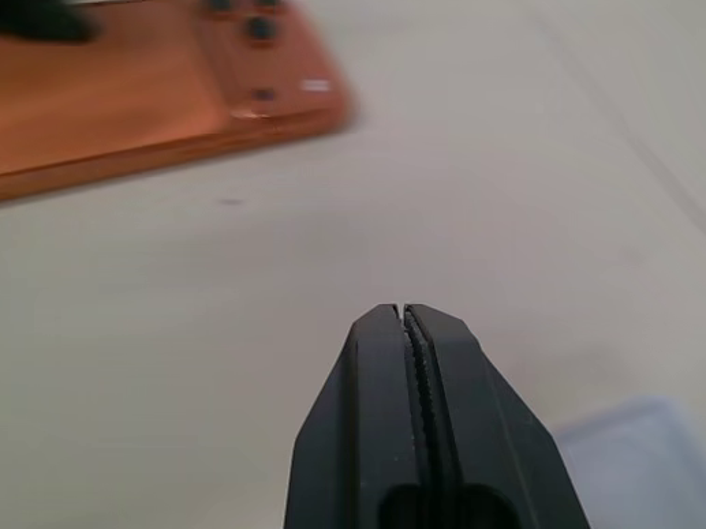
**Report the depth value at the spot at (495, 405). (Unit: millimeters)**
Approximately 67 millimeters

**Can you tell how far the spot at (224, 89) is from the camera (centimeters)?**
Approximately 20.8 centimeters

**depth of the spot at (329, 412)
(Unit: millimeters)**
Approximately 69 millimeters

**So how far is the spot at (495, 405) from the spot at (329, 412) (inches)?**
Approximately 0.8 inches

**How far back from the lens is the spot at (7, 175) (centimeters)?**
Approximately 17.1 centimeters

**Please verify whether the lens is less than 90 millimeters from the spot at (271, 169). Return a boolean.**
False

